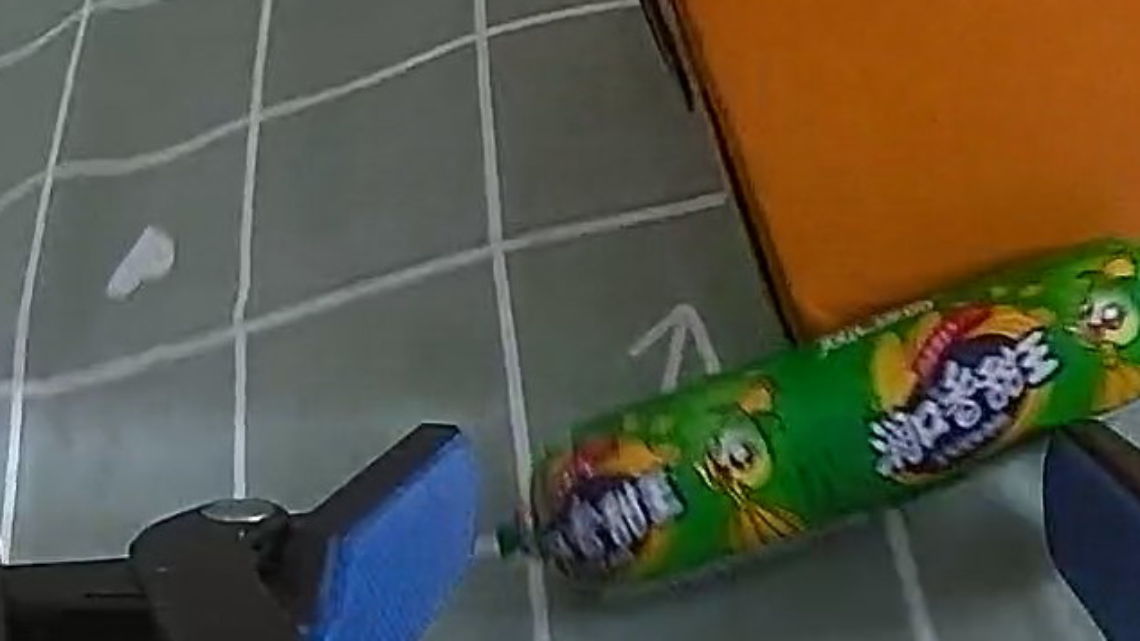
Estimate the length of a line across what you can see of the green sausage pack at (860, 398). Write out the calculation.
Actual span ~ 2.1 cm
Edges: (837, 335), (898, 501)
Apparent span = sqrt((898 - 837)**2 + (501 - 335)**2) = 177 px
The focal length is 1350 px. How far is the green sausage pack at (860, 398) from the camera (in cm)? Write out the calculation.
Distance = focal length * actual span / apparent span = 1350 * 2.1 / 177 = 16.0 cm
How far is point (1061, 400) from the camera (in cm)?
15.4
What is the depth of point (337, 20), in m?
0.253
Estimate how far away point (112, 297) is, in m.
0.219
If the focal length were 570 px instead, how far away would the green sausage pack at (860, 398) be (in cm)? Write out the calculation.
Distance = focal length * actual span / apparent span = 570 * 2.1 / 177 = 6.8 cm
